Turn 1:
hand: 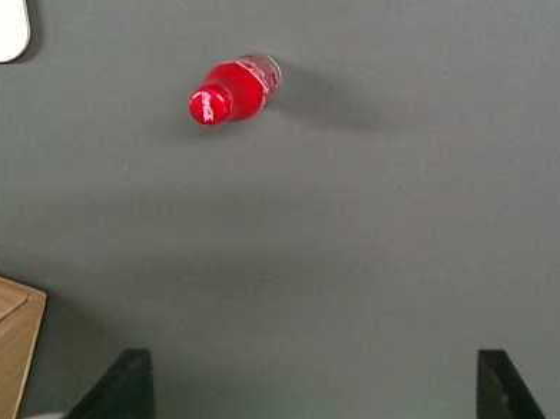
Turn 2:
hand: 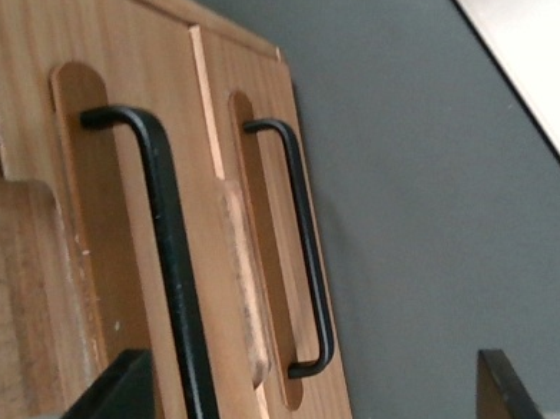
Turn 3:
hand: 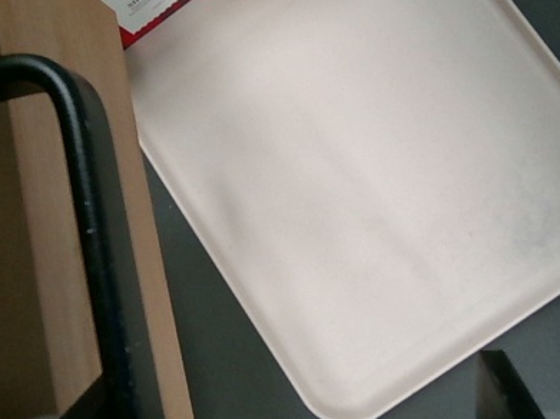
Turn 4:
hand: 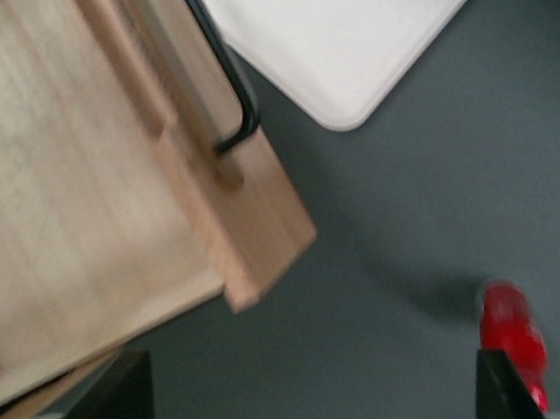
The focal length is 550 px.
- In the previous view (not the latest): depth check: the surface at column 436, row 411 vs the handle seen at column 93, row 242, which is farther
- the surface at column 436, row 411
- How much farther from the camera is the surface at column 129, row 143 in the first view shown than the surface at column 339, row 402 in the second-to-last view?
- 23 cm
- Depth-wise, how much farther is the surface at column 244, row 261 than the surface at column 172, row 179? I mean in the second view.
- around 11 cm
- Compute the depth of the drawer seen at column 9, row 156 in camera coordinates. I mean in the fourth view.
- around 39 cm
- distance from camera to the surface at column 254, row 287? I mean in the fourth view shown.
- around 26 cm
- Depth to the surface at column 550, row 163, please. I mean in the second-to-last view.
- around 35 cm
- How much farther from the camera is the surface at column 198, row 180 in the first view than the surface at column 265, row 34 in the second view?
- 13 cm
